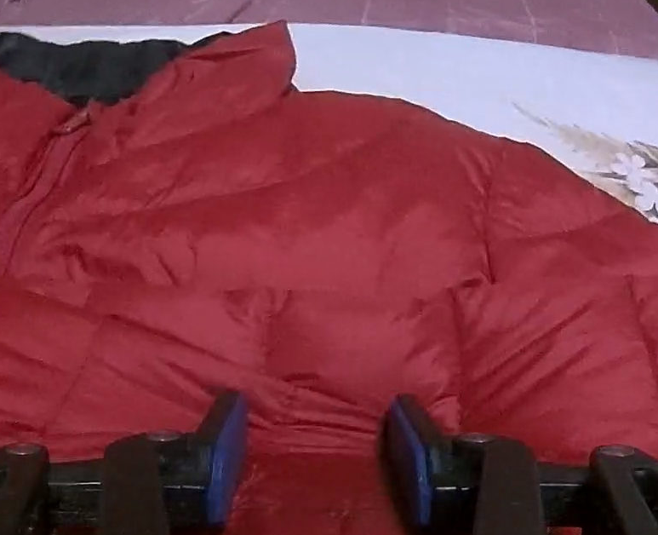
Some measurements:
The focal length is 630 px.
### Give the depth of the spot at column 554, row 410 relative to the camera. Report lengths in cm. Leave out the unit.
16.3

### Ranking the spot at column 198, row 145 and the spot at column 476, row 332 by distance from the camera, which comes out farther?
spot at column 198, row 145

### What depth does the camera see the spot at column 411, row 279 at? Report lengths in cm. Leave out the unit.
19.8

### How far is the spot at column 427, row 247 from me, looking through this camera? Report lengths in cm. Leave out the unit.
20.5

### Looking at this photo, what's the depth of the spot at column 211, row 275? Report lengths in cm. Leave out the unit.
19.6

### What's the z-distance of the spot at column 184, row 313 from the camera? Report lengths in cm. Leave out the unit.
18.2

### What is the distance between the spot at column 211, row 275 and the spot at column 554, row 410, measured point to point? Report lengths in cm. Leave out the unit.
10.9

